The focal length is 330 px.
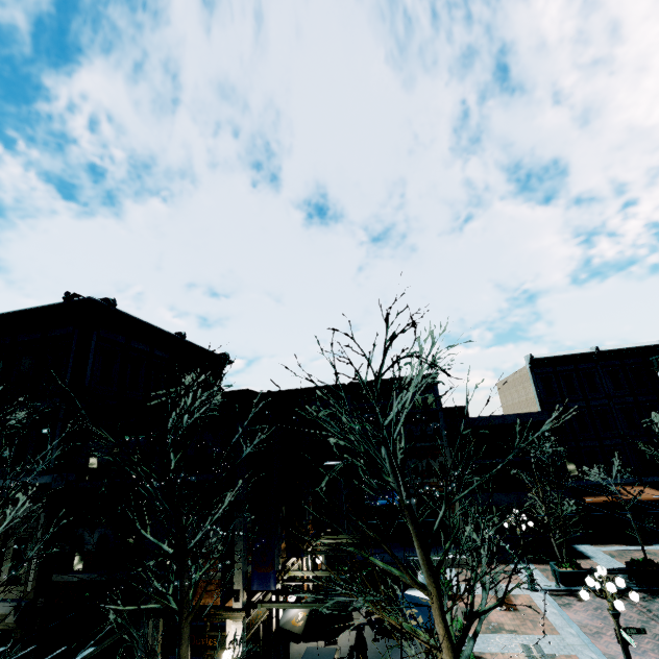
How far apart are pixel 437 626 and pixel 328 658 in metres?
9.00

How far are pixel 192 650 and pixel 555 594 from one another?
56.4ft

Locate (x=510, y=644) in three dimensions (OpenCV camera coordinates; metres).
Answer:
(6.97, 12.26, 12.70)

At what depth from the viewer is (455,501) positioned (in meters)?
5.46

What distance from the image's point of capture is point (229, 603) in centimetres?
988

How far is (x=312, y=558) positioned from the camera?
629 inches

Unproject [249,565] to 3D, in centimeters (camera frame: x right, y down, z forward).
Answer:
(-252, 762, 1056)

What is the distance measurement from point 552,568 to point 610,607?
9411mm

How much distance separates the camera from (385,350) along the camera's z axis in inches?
233

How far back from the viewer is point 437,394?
26015 mm

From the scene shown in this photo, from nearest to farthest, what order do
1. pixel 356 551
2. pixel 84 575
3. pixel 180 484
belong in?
pixel 356 551
pixel 180 484
pixel 84 575

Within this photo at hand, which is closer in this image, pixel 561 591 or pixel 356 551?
pixel 356 551

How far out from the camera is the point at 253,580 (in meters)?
9.94

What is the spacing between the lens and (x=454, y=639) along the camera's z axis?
5.83 m

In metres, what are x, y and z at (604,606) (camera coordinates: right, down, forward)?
(12.61, 12.85, 15.13)

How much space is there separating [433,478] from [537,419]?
31.5 feet

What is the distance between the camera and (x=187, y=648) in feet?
23.5

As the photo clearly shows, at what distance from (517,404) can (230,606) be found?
3408 cm

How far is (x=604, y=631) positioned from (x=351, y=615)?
10617 mm

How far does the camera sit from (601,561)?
19.7 metres

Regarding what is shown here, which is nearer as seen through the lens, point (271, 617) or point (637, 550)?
point (271, 617)

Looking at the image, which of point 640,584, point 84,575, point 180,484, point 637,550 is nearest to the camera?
point 180,484
